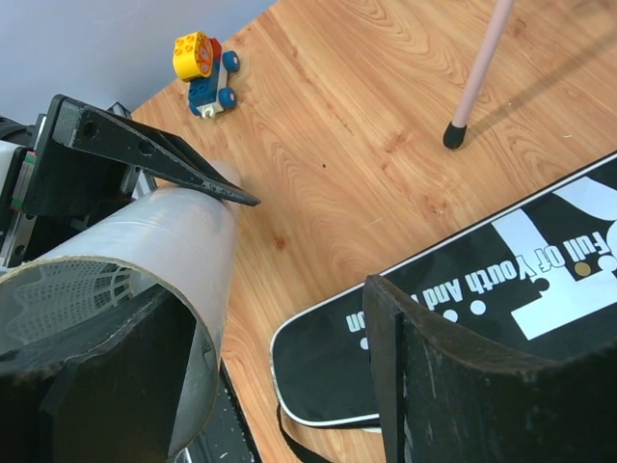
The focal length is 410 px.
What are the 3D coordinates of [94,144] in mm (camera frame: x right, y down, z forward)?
(-106, -43, 200)

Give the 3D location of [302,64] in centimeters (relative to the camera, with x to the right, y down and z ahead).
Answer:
(-0.9, -22.2, 54.8)

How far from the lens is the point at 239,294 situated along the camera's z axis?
0.459 metres

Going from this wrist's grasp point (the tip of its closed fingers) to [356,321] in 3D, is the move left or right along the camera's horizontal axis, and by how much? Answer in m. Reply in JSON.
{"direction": "right", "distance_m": 0.055}

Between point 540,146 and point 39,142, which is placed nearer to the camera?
point 39,142

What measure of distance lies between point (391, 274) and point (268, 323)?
0.459 feet

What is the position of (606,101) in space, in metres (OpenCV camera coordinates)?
(0.281, -0.122, 0.394)

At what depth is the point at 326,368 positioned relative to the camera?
378 mm

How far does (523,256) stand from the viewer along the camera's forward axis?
1.164ft

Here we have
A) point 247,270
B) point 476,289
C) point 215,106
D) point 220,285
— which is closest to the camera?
point 220,285

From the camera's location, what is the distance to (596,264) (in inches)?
13.27

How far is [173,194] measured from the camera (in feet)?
0.703

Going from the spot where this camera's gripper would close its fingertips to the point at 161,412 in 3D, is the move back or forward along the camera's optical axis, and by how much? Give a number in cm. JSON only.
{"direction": "back", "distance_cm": 3.9}

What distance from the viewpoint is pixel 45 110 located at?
608 millimetres

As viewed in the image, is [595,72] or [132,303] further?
[595,72]

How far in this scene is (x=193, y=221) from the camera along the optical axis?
18.0 centimetres

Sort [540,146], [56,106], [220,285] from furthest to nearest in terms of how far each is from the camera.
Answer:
[540,146] → [56,106] → [220,285]

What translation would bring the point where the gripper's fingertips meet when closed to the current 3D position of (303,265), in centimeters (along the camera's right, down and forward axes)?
(0.5, 2.0, 29.6)

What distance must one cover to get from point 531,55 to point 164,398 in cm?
48.3

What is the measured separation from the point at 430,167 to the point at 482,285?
0.138 m

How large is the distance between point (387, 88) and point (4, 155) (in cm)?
40.2

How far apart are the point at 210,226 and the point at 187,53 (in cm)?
39.5

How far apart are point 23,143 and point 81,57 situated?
0.431 m

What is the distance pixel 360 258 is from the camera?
0.425 metres

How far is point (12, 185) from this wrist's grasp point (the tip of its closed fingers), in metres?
0.147

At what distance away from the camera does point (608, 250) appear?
33.9 cm

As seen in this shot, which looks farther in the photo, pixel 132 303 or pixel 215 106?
pixel 215 106
